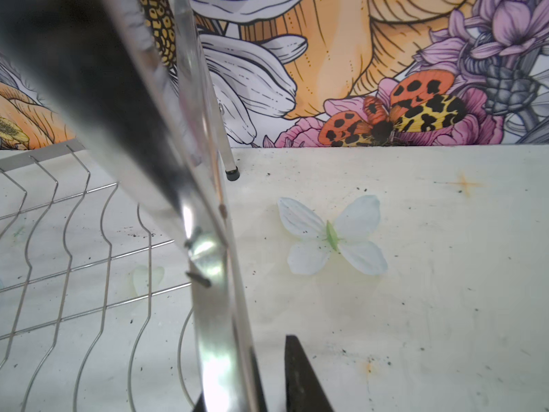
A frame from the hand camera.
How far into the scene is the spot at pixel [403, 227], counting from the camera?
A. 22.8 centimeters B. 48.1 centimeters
A. 22.8 centimeters
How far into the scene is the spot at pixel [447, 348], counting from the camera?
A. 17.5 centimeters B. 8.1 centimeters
A. 17.5 centimeters
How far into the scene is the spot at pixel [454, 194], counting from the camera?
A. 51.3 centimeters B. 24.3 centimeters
B. 24.3 centimeters
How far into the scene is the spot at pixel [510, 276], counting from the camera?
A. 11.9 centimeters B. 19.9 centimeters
B. 19.9 centimeters
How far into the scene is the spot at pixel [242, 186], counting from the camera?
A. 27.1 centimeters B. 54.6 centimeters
A. 27.1 centimeters
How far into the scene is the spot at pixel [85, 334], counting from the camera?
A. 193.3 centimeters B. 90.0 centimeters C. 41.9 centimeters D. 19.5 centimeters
D. 19.5 centimeters
